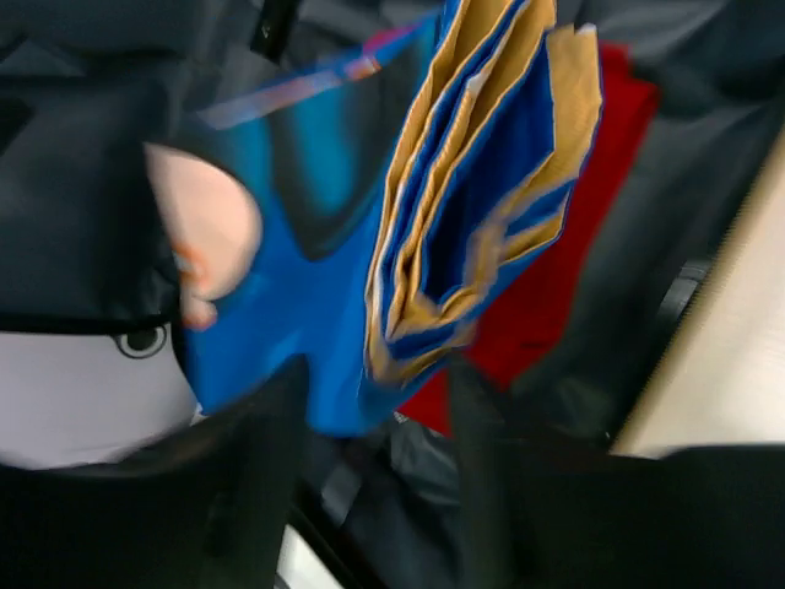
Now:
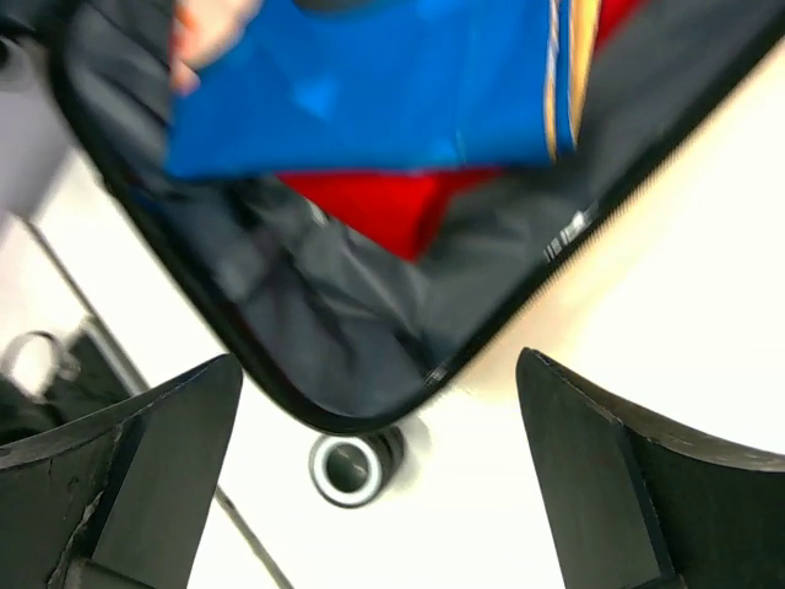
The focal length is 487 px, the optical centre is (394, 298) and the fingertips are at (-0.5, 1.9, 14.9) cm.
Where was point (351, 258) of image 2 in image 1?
[431, 449]
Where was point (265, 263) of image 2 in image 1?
[357, 477]
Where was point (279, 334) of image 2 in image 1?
[380, 545]
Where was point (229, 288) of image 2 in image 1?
[333, 512]
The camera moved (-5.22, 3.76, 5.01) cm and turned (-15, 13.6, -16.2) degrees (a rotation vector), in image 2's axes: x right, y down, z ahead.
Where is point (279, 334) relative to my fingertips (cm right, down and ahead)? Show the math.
Same point in image 1: (380, 545)
Lens distortion: small
With the camera's turn undone = (380, 545) rotated by (15, -13.6, 16.2) degrees = (219, 381)
Parallax in x = 219 - 279 = -60 px
Pixels from centre = 219 - 394 = -175 px
Depth = (focal length × move right - pixels from centre × move ahead) / parallax = (487 × (-5.22) - (-175) × 5.01) / (-60) = (-2542.14 - (-876.75)) / (-60) = -1665.39 / (-60) = 27.8 cm
Right of the camera = (x - centre x) × depth / focal length = (279 - 394) × 27.8 / 487 = -6.6 cm
Down from the camera = (y - centre y) × depth / focal length = (334 - 298) × 27.8 / 487 = 2.1 cm
Offset = (right, down, depth) - fingertips = (-6.6, 2.1, 27.8) - (-0.5, 1.9, 14.9) = (-6.1, 0.2, 12.9) cm
Between the fingers? no
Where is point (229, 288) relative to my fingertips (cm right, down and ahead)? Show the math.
Same point in image 1: (333, 512)
Lens distortion: small
With the camera's turn undone = (333, 512) rotated by (15, -13.6, 16.2) degrees = (179, 342)
Parallax in y = 342 - 288 = 54 px
Pixels from centre = 342 - 298 = 44 px
Depth = (focal length × move down - pixels from centre × move ahead) / parallax = (487 × 3.76 - 44 × 5.01) / 54 = (1831.12 - 220.44) / 54 = 1610.68 / 54 = 29.8 cm
Right of the camera = (x - centre x) × depth / focal length = (229 - 394) × 29.8 / 487 = -10.1 cm
Down from the camera = (y - centre y) × depth / focal length = (288 - 298) × 29.8 / 487 = -0.6 cm
Offset = (right, down, depth) - fingertips = (-10.1, -0.6, 29.8) - (-0.5, 1.9, 14.9) = (-9.6, -2.5, 14.9) cm
Between the fingers? no
